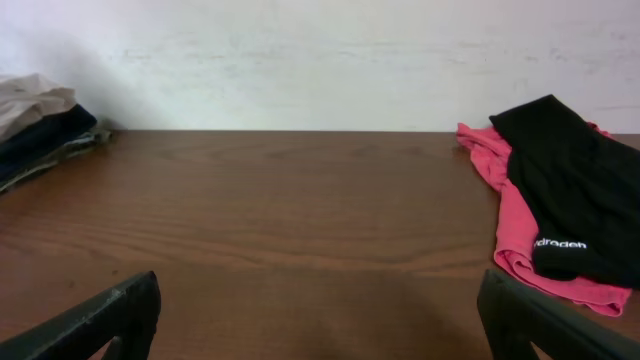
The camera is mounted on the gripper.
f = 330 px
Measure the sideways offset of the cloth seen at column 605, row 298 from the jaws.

9.5 in right.

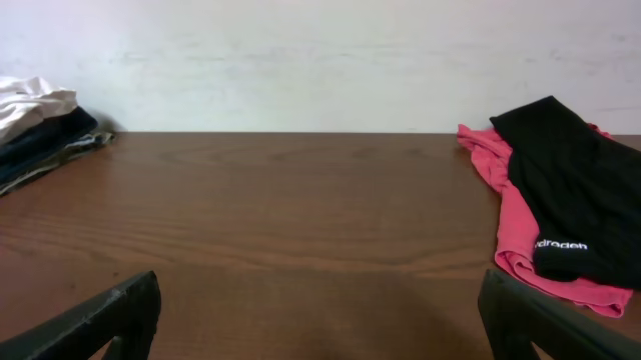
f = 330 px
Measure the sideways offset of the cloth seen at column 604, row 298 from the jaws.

9.5 in right.

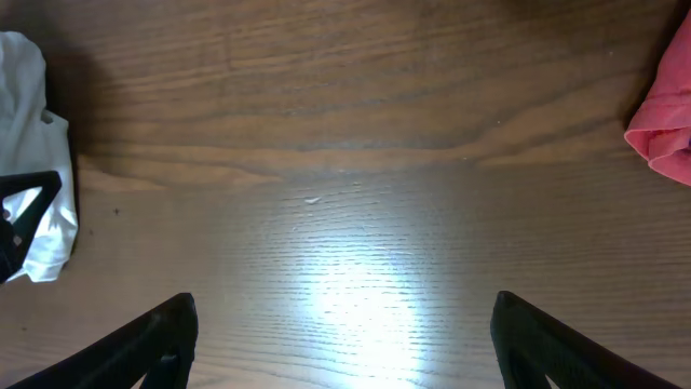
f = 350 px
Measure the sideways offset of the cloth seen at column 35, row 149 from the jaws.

9.5 in left.

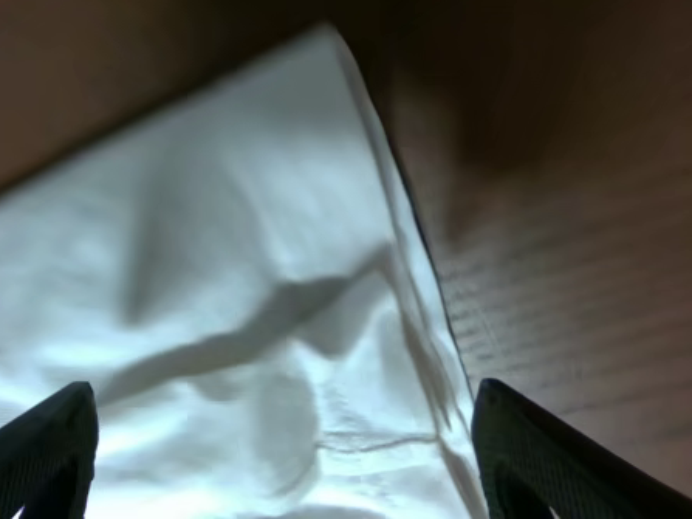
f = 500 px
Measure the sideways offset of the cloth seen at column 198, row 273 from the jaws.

0.8 in left.

